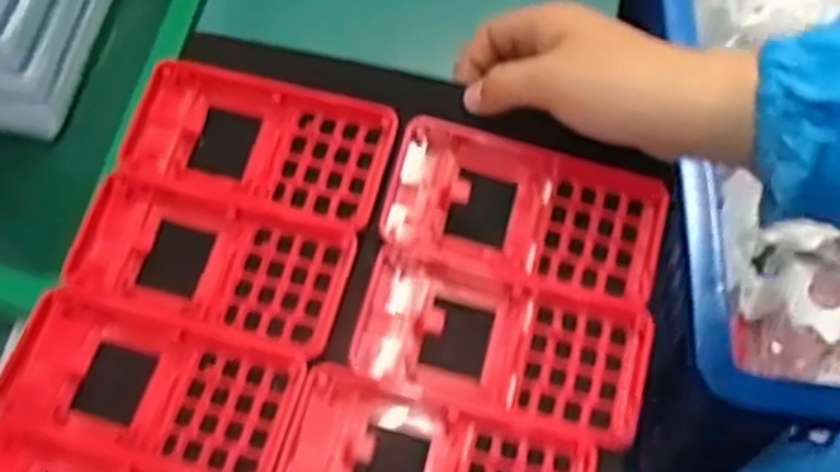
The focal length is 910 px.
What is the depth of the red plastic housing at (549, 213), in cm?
41.7
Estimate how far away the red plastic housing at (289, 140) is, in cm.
43.4
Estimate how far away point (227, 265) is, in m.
0.41
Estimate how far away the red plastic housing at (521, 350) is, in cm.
39.8
